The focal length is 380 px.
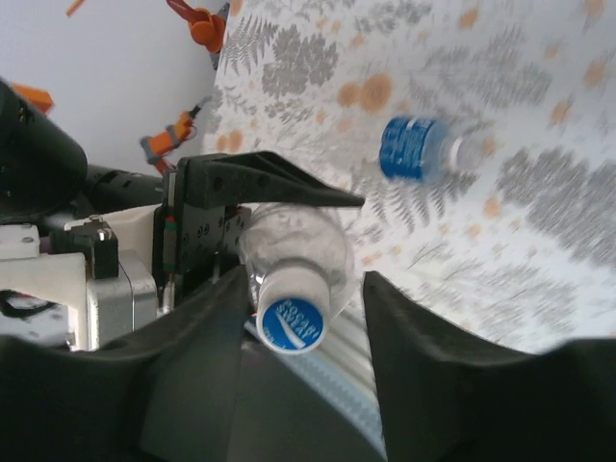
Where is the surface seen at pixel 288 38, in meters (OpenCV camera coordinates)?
(-0.032, -0.283, 0.559)

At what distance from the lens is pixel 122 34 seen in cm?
62.5

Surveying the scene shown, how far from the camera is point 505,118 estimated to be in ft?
1.15

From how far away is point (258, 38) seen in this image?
0.61 metres

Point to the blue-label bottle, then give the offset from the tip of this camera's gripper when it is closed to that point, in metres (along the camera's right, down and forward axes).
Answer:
(423, 148), offset (0.106, -0.093, 0.195)

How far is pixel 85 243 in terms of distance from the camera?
0.14 metres

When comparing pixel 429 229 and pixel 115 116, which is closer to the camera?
pixel 429 229

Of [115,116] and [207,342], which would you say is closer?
[207,342]

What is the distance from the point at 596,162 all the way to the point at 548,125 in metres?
0.05

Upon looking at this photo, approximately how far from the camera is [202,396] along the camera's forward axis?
88 mm

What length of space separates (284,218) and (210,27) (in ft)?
2.20

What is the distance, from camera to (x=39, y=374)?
4.0 cm

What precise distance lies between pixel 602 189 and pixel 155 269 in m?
0.34

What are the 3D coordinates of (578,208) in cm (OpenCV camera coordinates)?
(22.3, -1.8, 31.0)

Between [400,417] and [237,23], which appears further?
[237,23]

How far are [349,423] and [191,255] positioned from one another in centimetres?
37.0

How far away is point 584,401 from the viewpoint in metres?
0.04

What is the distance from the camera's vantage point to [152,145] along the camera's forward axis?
721mm

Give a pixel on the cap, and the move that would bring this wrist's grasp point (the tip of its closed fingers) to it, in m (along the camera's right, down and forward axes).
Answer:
(291,322), offset (-0.006, 0.018, 0.000)
